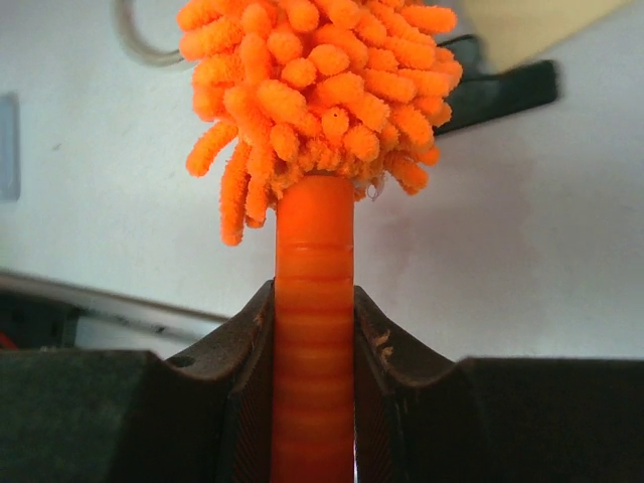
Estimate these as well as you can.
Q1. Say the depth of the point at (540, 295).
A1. 20.5 cm

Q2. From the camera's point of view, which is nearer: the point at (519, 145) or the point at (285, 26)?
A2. the point at (285, 26)

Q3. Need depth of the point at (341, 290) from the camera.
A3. 11.3 cm

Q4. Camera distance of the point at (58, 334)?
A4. 28.4 cm

